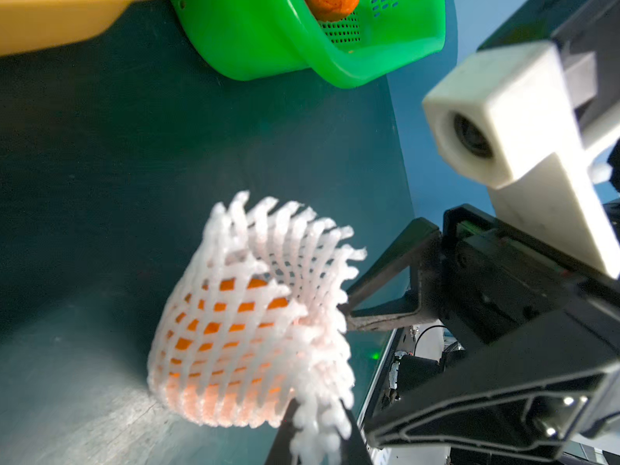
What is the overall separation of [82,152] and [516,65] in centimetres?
17.1

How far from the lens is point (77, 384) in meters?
0.121

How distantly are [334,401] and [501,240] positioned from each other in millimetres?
99

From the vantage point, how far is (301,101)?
25.8 cm

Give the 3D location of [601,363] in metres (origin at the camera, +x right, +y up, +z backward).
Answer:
(0.087, -0.036, -0.072)

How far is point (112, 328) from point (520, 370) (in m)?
0.177

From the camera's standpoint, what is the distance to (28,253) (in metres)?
0.113

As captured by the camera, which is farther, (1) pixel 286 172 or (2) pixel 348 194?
(2) pixel 348 194

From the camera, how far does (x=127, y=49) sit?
14.7 centimetres

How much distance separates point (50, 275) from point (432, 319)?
198mm

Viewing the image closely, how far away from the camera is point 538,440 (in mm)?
85

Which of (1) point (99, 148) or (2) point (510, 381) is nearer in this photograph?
(2) point (510, 381)

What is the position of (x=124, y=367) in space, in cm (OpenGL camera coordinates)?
(-9.5, -6.6, -13.5)

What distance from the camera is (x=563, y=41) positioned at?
0.063 metres

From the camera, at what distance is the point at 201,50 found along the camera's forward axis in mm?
169

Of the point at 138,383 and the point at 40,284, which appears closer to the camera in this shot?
the point at 40,284

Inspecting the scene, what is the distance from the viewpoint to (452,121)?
0.080 m

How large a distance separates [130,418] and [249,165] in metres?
0.162

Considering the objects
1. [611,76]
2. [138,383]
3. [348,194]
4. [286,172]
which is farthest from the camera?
[348,194]

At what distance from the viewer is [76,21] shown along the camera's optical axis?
0.109 meters

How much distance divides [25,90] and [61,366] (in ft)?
0.366

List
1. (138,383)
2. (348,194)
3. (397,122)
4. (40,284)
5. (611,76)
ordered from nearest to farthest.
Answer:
(611,76) < (40,284) < (138,383) < (348,194) < (397,122)

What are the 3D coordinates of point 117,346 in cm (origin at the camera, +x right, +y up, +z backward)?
(-9.7, -5.4, -13.4)
